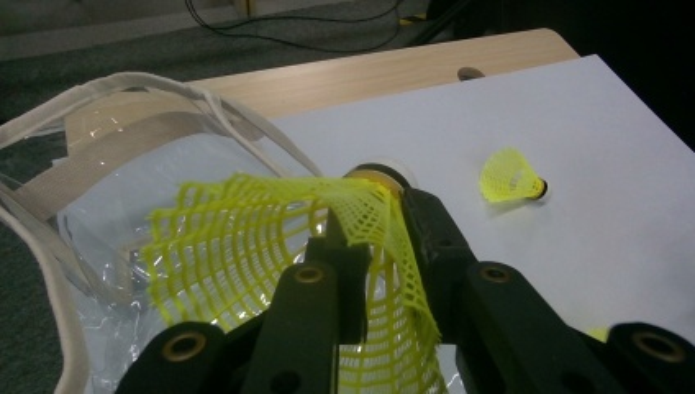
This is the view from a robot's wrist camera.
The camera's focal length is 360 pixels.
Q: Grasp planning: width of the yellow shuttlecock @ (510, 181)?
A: 2.4 inches
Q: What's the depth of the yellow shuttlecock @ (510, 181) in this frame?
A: 16.1 inches
